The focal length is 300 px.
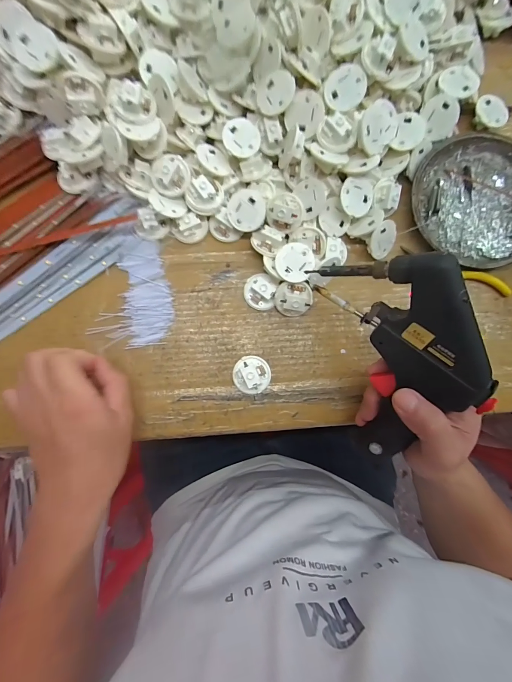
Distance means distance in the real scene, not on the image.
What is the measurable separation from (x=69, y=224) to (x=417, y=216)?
363 millimetres

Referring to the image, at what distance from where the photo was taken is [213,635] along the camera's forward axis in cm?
20.1

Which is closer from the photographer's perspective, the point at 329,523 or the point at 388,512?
the point at 329,523

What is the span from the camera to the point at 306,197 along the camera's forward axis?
300 mm

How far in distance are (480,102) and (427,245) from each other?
172mm

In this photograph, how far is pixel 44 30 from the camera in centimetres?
26.4

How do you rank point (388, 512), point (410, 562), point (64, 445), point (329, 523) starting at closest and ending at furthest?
point (64, 445) → point (410, 562) → point (329, 523) → point (388, 512)

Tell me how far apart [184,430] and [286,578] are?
0.15 metres

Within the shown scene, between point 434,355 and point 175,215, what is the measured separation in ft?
0.88

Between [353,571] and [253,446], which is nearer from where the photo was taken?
[353,571]

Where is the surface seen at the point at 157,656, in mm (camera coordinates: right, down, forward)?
(-65, 208, 197)

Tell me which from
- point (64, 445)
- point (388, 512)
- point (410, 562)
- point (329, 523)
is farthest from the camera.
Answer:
point (388, 512)

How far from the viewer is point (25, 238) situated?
305 millimetres

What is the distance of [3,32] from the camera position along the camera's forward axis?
0.27 meters

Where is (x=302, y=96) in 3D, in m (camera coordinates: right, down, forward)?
(0.044, -0.236, 0.288)

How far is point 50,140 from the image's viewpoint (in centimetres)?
29.5

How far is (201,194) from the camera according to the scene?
0.975ft

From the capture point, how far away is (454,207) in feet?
1.08

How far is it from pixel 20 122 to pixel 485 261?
1.661 ft

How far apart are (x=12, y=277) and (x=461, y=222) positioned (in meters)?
0.48

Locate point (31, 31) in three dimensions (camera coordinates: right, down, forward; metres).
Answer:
(-0.198, -0.273, 0.264)

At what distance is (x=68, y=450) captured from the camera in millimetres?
232

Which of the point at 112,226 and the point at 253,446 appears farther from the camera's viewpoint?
the point at 253,446
